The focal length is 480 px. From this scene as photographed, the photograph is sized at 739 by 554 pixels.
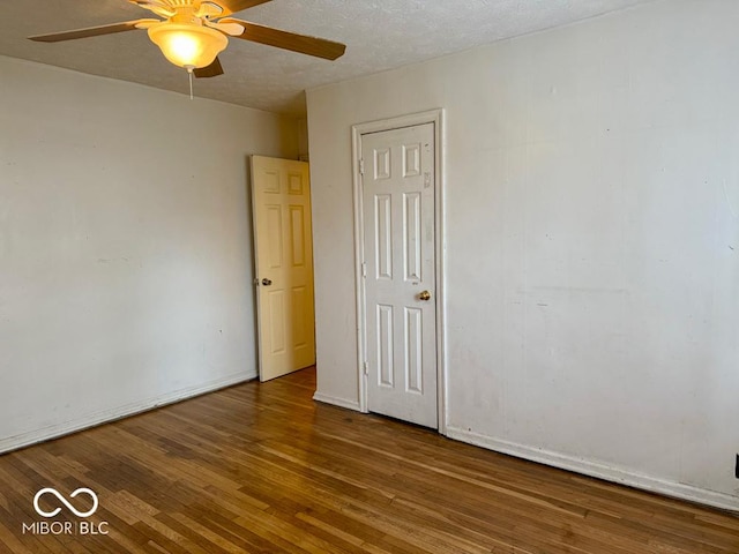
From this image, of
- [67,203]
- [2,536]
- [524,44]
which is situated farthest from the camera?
[67,203]

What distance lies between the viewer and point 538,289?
110 inches

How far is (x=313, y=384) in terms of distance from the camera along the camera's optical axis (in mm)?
4367

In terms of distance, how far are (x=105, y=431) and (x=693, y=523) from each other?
11.6 ft

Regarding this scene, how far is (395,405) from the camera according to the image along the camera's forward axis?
3.52 metres

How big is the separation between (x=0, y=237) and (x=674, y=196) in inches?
151

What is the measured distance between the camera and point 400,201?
3.33 m

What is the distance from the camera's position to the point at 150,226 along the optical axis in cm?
375

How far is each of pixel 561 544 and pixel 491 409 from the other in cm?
99

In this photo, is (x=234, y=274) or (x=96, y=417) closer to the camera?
(x=96, y=417)

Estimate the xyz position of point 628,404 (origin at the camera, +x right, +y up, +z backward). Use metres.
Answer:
(1.37, -0.68, -2.56)

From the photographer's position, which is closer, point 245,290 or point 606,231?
point 606,231

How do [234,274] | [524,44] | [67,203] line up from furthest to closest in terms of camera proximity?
1. [234,274]
2. [67,203]
3. [524,44]

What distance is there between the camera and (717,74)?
2.23 metres

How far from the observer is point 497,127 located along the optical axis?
287cm

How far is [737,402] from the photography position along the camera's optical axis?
90.1 inches

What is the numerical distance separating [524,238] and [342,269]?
56.6 inches

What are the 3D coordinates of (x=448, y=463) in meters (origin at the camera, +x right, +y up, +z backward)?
(0.47, -1.11, -2.88)

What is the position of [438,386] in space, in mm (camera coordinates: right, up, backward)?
(463, -736, -3266)

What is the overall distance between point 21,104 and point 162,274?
4.71ft

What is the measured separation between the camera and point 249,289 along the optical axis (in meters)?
4.50

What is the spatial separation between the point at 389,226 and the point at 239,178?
1704 millimetres

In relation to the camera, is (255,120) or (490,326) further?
(255,120)
